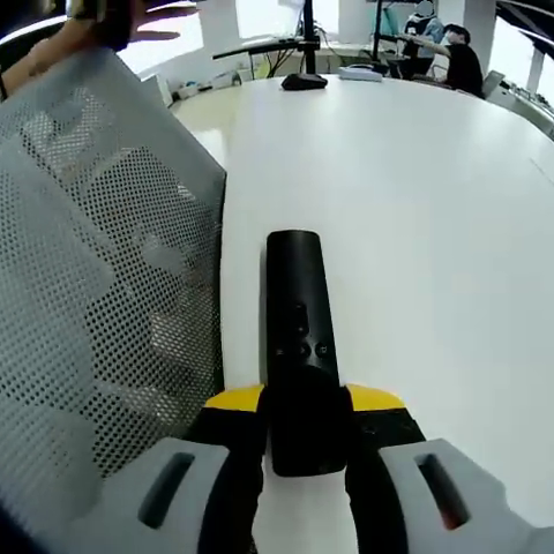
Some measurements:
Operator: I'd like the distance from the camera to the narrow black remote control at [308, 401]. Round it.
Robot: 11 centimeters
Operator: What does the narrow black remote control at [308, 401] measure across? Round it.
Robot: 4 centimeters
